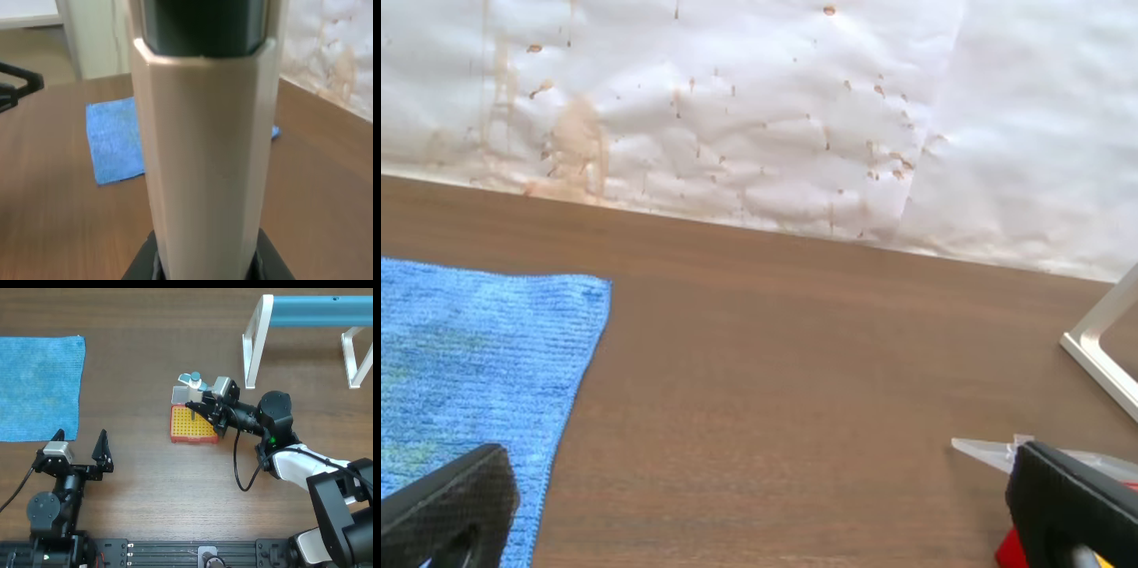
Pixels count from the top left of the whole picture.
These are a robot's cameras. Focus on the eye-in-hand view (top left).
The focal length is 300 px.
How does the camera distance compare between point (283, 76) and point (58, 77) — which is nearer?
point (283, 76)

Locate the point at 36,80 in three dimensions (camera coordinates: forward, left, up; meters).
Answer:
(0.315, 0.154, 0.061)

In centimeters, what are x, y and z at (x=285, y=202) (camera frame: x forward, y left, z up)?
(36.8, -12.5, -7.9)

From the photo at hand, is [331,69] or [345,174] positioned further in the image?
[331,69]

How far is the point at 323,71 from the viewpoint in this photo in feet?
2.056

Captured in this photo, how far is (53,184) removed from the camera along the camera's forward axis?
43.6 centimetres

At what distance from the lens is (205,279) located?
6.8 centimetres

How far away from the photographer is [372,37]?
0.503 metres

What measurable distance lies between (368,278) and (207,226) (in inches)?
11.56

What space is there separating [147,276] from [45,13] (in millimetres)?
1408

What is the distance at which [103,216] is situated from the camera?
371mm

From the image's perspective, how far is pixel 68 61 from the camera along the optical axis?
1.374m

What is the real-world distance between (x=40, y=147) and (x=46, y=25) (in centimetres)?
94.8

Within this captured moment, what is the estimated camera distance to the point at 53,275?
304 mm

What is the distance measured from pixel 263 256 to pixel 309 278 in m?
0.242

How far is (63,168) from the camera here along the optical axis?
1.538 ft

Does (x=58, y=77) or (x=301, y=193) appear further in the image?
(x=58, y=77)
